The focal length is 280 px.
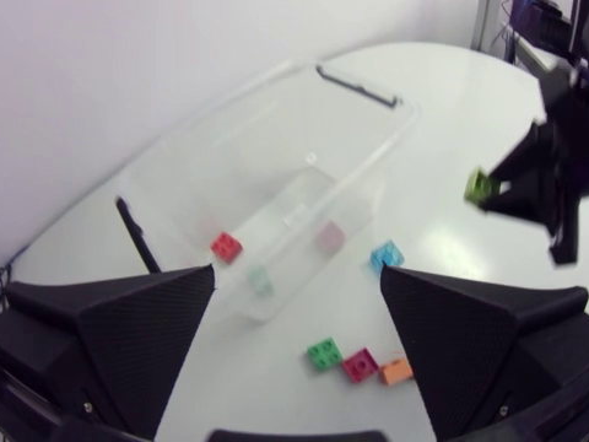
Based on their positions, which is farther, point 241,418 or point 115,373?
point 241,418

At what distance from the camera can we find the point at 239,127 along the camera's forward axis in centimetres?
31.8

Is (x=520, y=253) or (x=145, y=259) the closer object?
(x=145, y=259)

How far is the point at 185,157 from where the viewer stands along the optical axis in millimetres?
289

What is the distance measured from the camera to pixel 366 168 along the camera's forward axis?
0.694ft

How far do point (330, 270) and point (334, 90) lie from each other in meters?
0.232

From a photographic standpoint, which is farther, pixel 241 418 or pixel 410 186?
pixel 410 186

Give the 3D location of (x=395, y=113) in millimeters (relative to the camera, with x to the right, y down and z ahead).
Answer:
(112, -116, 275)

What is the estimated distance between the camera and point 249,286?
180 mm

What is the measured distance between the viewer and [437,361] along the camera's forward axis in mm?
66

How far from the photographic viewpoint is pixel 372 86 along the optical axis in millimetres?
279

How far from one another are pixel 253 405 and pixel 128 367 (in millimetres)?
291

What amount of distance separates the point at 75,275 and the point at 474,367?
578 mm

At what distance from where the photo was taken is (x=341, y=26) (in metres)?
0.603

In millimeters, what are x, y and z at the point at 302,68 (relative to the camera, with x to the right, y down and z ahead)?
(10, -198, 323)

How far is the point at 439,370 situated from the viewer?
0.064m

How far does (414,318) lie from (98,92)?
1.907ft
